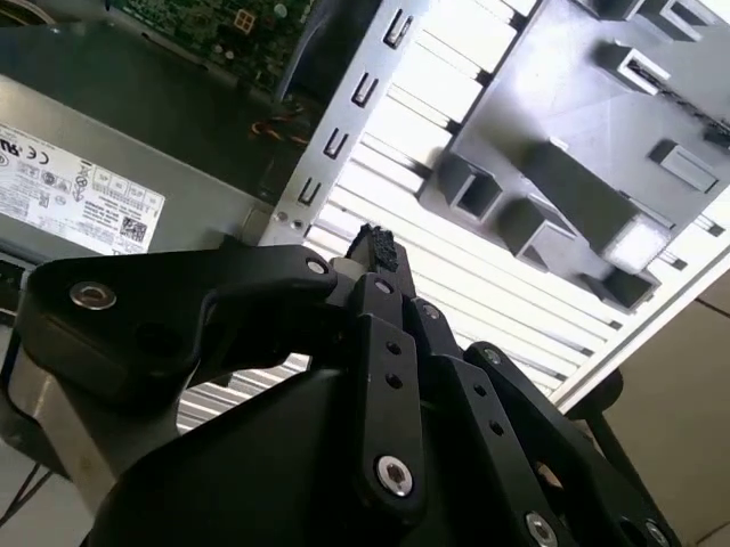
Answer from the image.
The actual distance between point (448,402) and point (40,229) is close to 8.0 in.
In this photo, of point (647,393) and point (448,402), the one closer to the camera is point (448,402).
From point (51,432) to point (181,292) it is 1.1 in.
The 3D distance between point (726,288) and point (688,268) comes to 52.4 in.
